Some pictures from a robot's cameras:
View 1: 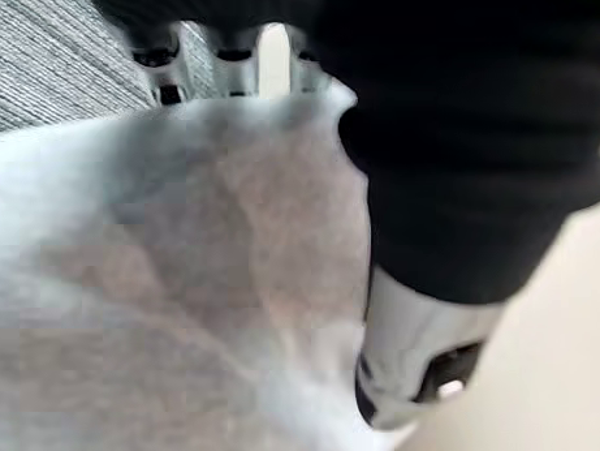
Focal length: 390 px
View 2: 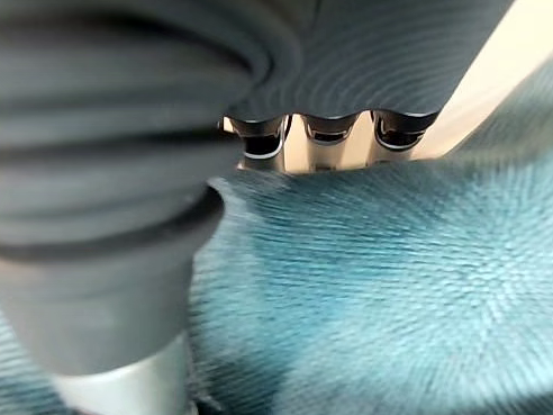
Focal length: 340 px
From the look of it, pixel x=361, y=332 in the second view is 92 mm from the camera.
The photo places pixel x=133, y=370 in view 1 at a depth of 134 mm.
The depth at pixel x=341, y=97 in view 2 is 85 mm.
